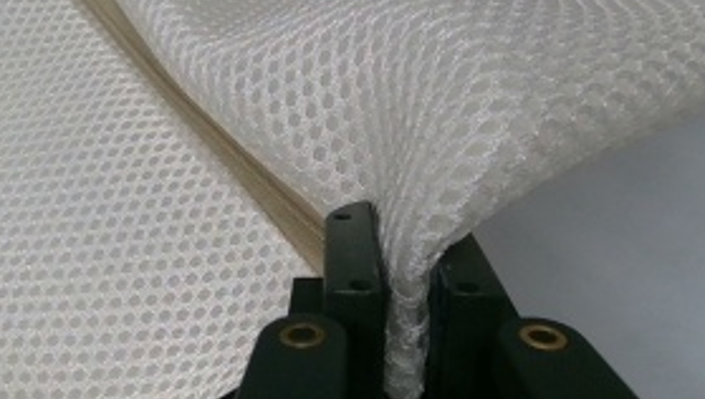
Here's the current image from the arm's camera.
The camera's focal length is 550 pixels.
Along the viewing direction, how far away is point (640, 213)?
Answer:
163mm
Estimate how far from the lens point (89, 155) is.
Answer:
165mm
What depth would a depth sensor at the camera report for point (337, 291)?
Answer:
77mm
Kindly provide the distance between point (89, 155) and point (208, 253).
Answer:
61mm
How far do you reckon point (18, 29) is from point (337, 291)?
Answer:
177mm
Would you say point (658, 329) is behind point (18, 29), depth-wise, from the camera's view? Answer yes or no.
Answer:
No
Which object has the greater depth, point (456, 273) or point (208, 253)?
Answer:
Point (208, 253)
